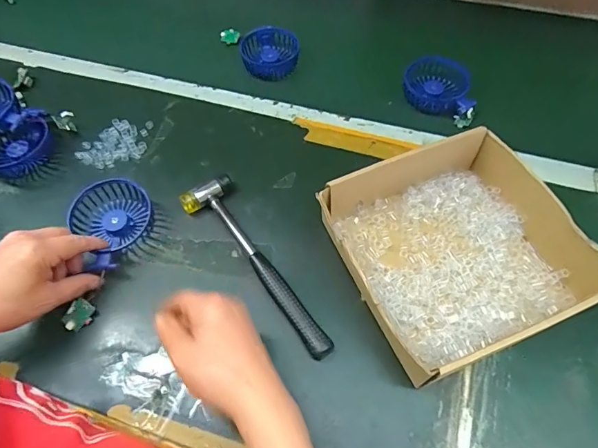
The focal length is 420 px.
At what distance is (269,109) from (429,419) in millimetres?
416

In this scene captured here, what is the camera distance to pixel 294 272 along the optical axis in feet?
1.496

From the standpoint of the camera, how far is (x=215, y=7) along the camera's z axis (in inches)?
33.47

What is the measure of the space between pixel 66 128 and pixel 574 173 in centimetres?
63.0

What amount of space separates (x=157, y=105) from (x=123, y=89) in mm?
61

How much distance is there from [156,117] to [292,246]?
10.24 inches

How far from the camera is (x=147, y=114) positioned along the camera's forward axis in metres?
0.544

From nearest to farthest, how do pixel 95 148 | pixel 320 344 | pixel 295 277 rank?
pixel 320 344 → pixel 295 277 → pixel 95 148

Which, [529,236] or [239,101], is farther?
[239,101]

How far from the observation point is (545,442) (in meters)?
0.373

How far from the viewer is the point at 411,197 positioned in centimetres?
47.7

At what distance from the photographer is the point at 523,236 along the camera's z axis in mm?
456

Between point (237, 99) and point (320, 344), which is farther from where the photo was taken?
point (237, 99)

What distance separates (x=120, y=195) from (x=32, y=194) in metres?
0.126

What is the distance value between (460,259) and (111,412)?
0.374 metres

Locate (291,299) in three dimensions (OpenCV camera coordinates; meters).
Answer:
(-0.008, 0.076, 0.419)

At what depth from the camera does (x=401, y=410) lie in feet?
1.250

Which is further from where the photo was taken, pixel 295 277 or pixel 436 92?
pixel 436 92

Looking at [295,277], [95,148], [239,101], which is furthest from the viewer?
[239,101]

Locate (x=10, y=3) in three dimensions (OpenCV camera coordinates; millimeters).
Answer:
(-500, -382, 702)

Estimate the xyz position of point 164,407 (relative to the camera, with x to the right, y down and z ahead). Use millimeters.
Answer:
(-125, 170, 380)

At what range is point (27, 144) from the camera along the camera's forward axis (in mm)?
506

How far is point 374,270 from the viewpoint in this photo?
438mm
